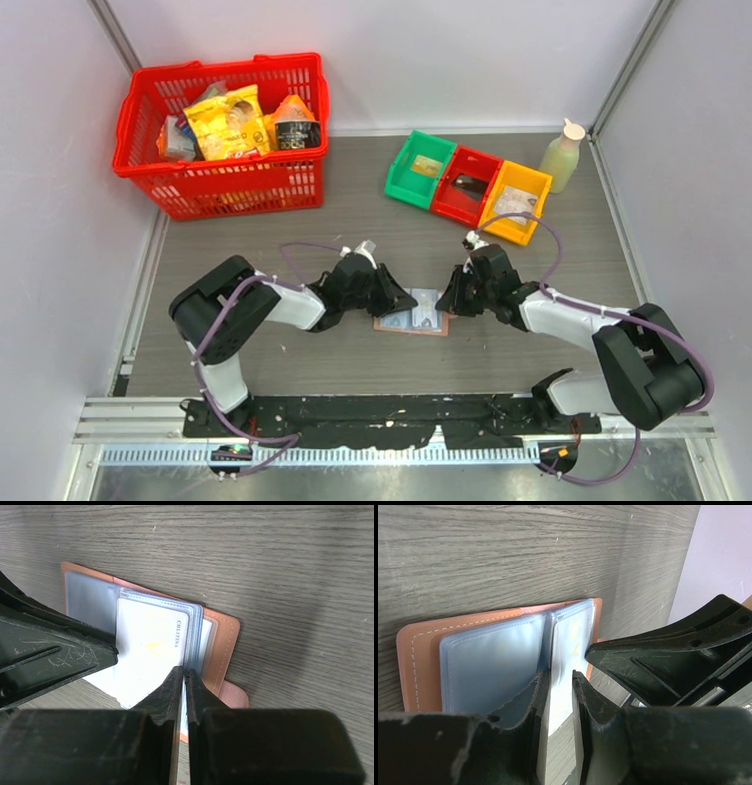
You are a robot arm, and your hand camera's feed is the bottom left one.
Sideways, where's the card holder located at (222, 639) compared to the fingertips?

0.023m to the right, roughly.

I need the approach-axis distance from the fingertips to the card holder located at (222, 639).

Roughly 0.008m.

